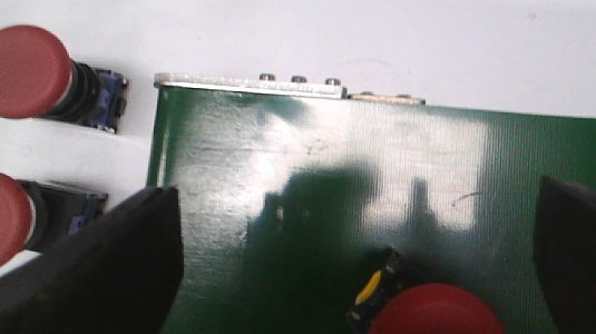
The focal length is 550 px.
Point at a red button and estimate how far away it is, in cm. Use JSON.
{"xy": [36, 64], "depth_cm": 21.6}
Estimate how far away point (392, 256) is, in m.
0.214
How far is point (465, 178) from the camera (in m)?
0.221
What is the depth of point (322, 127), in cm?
22.2
